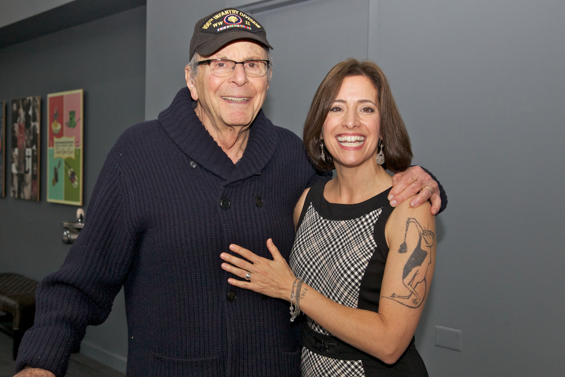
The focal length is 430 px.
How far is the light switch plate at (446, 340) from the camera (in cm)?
202.1
